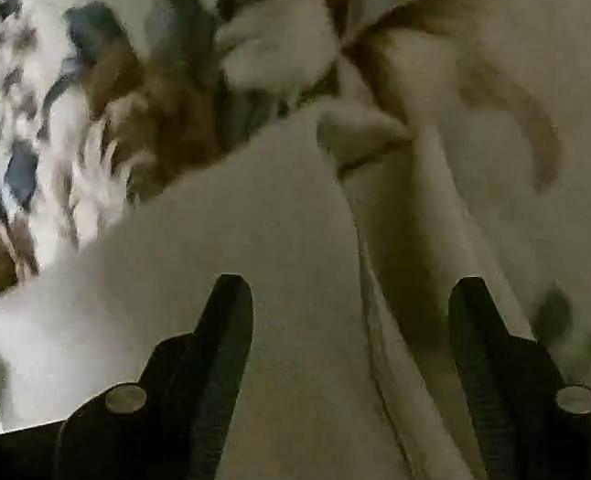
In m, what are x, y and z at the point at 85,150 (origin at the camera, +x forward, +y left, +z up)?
(0.271, 0.107, 0.042)

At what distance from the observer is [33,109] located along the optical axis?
0.297 m

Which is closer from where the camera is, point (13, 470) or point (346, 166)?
point (13, 470)

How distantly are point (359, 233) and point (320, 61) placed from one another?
0.193 ft

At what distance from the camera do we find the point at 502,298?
0.156 m

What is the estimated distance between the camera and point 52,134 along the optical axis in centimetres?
28.7

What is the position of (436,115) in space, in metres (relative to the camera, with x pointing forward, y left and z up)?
(0.161, -0.042, 0.037)

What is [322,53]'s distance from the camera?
18.1 centimetres

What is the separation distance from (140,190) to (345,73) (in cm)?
11.7

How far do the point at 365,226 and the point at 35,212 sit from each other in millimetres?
226

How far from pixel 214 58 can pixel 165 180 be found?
58 millimetres

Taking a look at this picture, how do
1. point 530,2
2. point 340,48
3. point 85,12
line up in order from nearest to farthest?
point 530,2 → point 340,48 → point 85,12

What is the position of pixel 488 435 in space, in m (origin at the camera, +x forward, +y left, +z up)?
(0.086, -0.031, -0.034)

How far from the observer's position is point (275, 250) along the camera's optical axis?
0.194 meters

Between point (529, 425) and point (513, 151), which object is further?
point (513, 151)

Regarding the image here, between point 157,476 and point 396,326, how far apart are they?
0.113m

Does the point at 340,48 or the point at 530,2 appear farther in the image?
the point at 340,48

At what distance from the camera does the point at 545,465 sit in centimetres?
7.0

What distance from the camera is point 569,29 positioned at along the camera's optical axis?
0.132 metres

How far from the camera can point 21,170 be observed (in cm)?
31.8

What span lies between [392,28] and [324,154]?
0.046 meters

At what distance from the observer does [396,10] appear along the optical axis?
16.2cm

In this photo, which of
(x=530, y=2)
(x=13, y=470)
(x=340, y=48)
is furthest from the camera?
(x=340, y=48)
